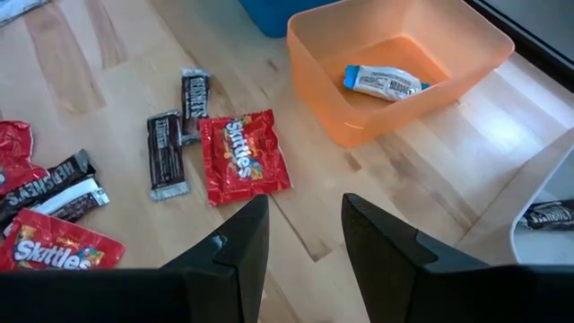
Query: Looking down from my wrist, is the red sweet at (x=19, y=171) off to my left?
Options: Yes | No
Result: Yes
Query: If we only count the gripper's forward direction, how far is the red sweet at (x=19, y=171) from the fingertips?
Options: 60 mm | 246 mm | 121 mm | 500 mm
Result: 121 mm
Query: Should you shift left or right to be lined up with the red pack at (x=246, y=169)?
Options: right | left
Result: left
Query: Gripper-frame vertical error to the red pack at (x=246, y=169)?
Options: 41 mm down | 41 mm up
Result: 41 mm down
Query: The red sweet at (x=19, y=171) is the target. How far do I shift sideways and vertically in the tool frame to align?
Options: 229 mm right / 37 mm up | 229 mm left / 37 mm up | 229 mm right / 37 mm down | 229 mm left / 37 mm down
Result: 229 mm left / 37 mm down
